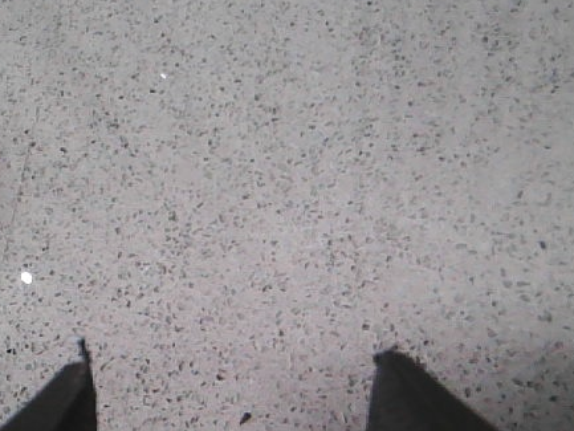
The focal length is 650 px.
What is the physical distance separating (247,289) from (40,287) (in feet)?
0.296

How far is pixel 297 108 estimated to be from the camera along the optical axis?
0.281 meters

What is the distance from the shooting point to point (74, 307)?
0.259 meters

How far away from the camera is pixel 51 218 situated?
281mm

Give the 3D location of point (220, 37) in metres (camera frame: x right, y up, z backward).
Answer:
(-0.032, 0.084, -0.308)

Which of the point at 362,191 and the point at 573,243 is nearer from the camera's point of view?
the point at 573,243

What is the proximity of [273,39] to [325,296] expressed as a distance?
12.8cm

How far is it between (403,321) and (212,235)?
0.270 feet

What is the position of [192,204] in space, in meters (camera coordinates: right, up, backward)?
(-0.039, 0.004, -0.270)

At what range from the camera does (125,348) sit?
247 millimetres

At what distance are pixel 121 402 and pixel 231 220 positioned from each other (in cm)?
8.2

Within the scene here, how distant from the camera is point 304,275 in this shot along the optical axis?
246mm

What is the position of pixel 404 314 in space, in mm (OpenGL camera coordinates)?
(41, -35, -233)

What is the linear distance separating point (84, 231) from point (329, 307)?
112 millimetres

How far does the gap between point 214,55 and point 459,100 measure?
0.113 metres

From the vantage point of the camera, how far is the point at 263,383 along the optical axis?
0.230 metres

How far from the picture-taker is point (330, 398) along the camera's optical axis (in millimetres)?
224

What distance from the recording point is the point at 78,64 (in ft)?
1.045

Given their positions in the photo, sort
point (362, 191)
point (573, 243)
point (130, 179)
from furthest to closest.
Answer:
1. point (130, 179)
2. point (362, 191)
3. point (573, 243)

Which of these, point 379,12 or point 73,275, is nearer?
point 73,275

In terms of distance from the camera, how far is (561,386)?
214 millimetres

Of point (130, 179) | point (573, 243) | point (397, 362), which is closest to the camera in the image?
point (397, 362)

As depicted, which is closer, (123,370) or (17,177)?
(123,370)
